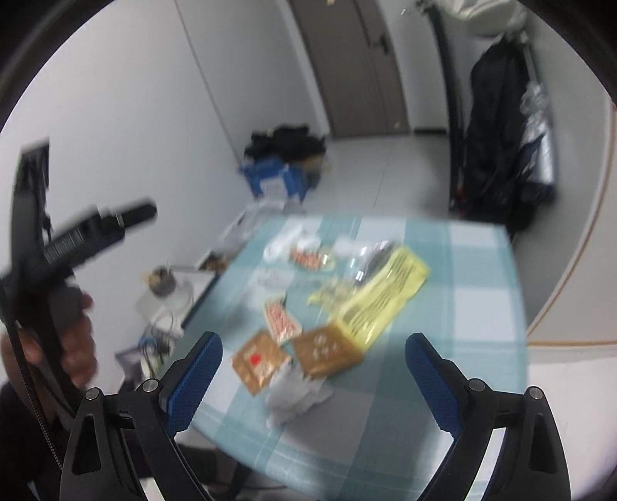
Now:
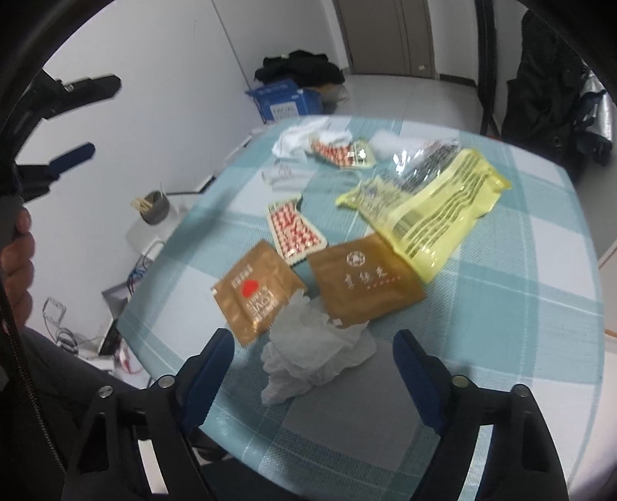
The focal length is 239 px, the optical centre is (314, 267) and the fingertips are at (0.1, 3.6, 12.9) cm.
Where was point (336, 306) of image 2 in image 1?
[308, 368]
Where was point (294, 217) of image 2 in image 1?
[281, 311]
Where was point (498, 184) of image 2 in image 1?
[422, 271]
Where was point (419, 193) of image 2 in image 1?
[362, 290]
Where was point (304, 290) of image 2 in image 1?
[289, 360]
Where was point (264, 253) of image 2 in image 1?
[263, 336]
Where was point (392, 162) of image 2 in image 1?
[346, 265]
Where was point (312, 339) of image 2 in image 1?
[294, 388]
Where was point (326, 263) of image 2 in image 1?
[301, 343]
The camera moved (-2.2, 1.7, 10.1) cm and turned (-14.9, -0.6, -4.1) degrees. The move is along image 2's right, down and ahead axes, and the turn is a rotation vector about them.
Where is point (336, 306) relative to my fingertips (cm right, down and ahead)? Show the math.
In image 1: (308, 368)
Lens distortion: small
With the camera's turn undone = (308, 368) rotated by (14.9, 0.6, 4.1) degrees = (306, 300)
Shift in x = 306 − 336 = -30 px
Pixels from centre = 306 − 314 = -8 px
Depth = (focal length × move right − pixels from centre × move ahead) / shift = (239 × (-2.2) − (-8) × 10.1) / (-30) = (-525.8 − (-80.8)) / (-30) = -445 / (-30) = 14.8 cm
Right of the camera = (x − centre x) × depth / focal length = (336 − 314) × 14.8 / 239 = 1.4 cm
Down from the camera = (y − centre y) × depth / focal length = (306 − 267) × 14.8 / 239 = 2.4 cm
Offset = (right, down, depth) − fingertips = (1.4, 2.4, 14.8) − (0.1, 3.6, 12.9) = (1.3, -1.2, 1.9) cm
Would the fingertips close on that exact spot? no
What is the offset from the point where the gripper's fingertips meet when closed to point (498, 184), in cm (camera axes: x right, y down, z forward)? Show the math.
In image 1: (422, 271)
Lens distortion: too large to triangulate
Depth by eye ≈ 13.5 cm
Right of the camera ≈ 14.3 cm
Down from the camera ≈ -6.5 cm
Offset = (right, down, depth) − fingertips = (14.3, -6.5, 13.5) − (0.1, 3.6, 12.9) = (14.2, -10.1, 0.6) cm
Would the fingertips close on that exact spot? no
